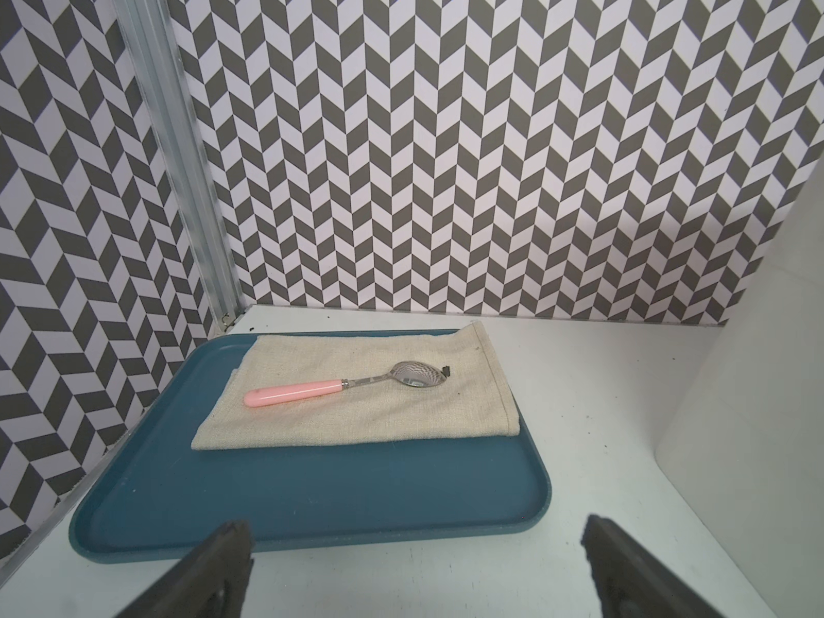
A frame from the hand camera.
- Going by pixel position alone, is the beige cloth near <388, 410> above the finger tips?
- Yes.
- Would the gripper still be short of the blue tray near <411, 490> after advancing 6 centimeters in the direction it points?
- Yes
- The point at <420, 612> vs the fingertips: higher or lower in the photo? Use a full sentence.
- The point at <420, 612> is lower in the photo.
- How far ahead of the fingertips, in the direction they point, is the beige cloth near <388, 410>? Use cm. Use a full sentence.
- In the pointing direction, the distance still to close between the jaws and the beige cloth near <388, 410> is 17.1 centimeters.
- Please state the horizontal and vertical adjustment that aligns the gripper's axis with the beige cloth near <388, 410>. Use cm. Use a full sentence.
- The sideways and vertical offset from the gripper's axis to the beige cloth near <388, 410> is 1.0 centimeters left and 10.4 centimeters down.
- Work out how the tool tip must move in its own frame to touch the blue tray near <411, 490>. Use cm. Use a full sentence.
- In the end effector's own frame, reaching the blue tray near <411, 490> takes a move of 0.8 centimeters right, 12.3 centimeters down and 11.1 centimeters forward.
